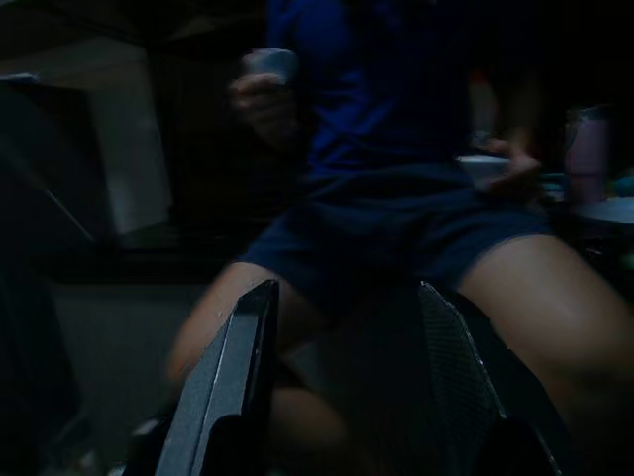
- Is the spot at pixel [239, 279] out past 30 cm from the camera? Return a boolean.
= True
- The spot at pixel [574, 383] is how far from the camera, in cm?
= 36.4
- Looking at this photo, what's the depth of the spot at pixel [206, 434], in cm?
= 6.6
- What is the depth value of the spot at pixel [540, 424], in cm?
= 6.8
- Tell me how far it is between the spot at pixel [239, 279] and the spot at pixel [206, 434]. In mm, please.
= 496
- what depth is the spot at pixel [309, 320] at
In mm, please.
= 572
